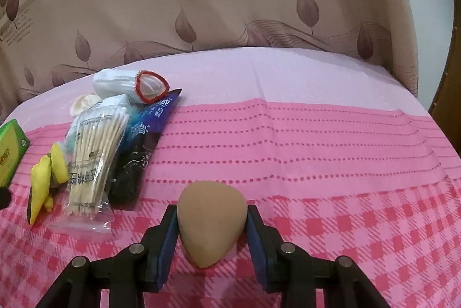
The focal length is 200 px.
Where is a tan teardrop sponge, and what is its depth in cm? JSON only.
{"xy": [211, 224], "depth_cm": 9.8}
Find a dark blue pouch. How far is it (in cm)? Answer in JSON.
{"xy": [145, 134], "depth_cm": 18.4}
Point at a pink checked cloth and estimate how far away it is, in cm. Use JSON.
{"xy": [326, 166], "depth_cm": 15.3}
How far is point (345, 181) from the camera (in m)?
0.14
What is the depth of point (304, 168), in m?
0.15
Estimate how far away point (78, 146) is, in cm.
15.9
